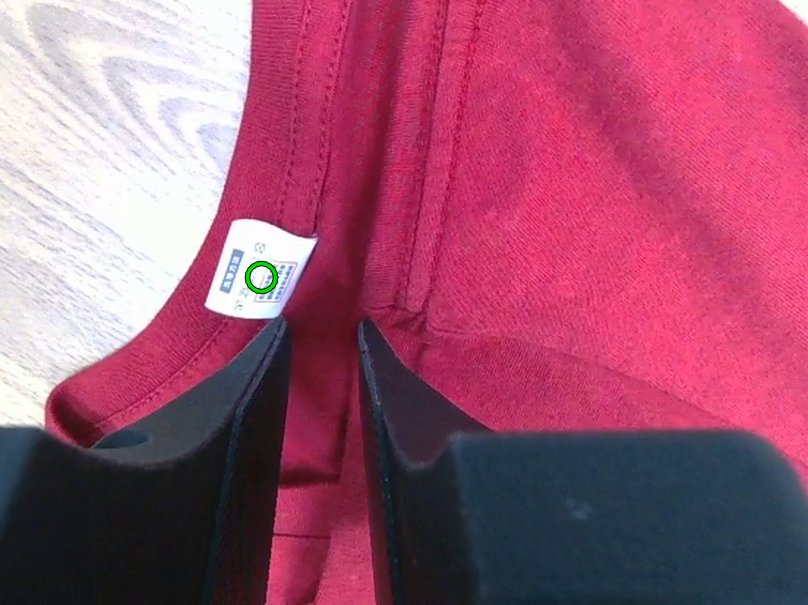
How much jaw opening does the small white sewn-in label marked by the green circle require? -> 2.0 cm.
